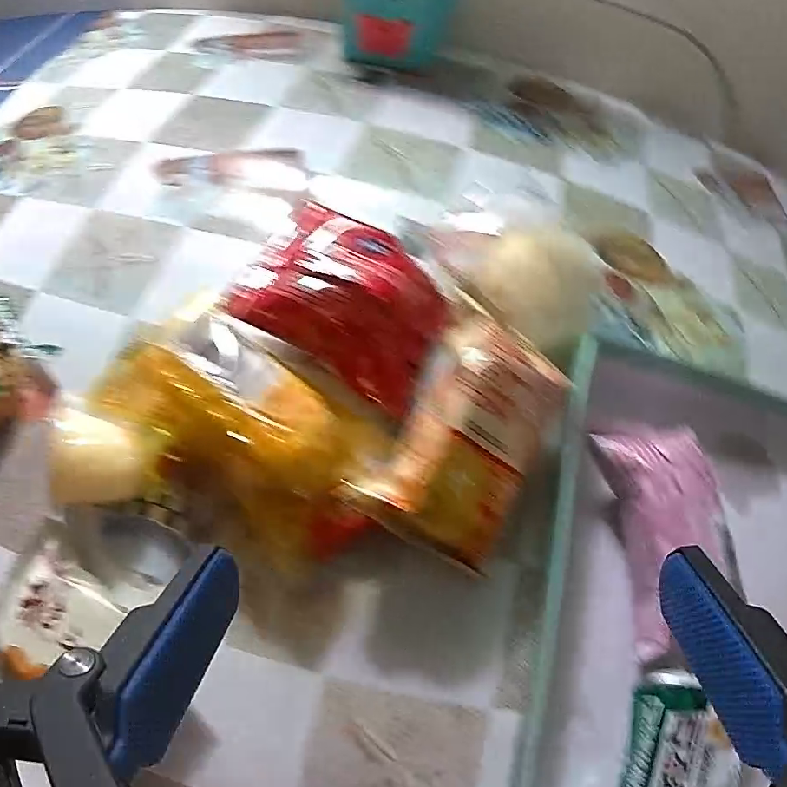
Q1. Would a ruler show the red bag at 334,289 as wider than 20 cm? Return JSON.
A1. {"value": false}

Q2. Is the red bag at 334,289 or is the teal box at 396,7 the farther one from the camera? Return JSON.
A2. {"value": "teal box"}

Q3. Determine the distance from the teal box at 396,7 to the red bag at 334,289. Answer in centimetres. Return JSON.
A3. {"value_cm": 25.2}

